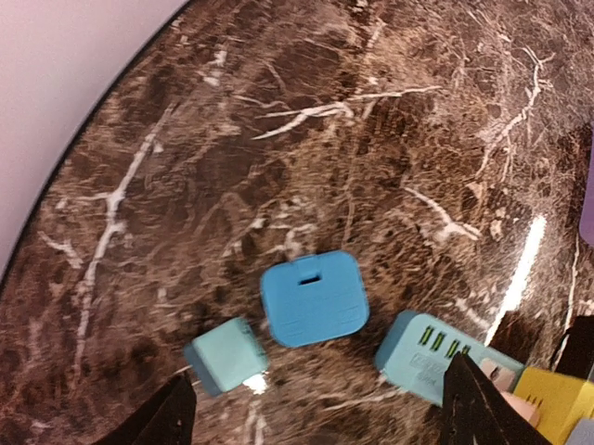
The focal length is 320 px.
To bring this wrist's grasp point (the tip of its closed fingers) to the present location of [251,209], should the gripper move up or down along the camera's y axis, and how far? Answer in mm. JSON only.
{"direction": "up", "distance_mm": 64}

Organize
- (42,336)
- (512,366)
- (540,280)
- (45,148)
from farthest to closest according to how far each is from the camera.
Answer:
(45,148) > (42,336) > (540,280) > (512,366)

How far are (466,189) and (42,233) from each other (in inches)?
15.18

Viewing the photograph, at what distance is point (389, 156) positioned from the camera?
0.235 meters

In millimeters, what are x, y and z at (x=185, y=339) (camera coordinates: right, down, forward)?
(-78, 87, 219)

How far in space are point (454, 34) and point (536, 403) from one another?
330 millimetres

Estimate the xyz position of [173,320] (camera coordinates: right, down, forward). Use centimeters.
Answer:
(-8.8, 7.3, 22.3)

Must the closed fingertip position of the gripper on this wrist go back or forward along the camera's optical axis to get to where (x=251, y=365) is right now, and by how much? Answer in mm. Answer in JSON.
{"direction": "forward", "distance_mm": 97}

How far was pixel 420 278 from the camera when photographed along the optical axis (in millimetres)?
215

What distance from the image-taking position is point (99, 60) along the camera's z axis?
0.865 ft

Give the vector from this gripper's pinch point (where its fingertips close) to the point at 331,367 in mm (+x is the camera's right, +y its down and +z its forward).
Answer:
(27, 47, 115)

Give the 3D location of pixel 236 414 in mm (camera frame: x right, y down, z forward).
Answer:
(-40, 142, 205)

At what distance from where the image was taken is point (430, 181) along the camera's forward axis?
228mm

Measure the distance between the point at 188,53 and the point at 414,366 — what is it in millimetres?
327

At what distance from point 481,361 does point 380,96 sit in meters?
0.217

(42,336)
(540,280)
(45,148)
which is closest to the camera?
(540,280)

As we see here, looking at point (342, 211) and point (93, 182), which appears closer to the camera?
point (342, 211)

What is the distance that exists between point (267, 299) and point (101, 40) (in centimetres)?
30.1

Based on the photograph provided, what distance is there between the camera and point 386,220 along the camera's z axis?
22.5cm

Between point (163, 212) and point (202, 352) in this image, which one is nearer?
point (202, 352)

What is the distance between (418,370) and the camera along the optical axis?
0.174 m

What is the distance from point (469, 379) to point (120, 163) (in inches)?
11.33

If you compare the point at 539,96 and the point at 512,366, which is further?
the point at 539,96

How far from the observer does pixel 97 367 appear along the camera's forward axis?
21.9cm

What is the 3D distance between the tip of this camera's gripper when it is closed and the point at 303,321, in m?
0.108

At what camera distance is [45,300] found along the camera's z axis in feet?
0.768

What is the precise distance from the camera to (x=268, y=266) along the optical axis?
0.226 m
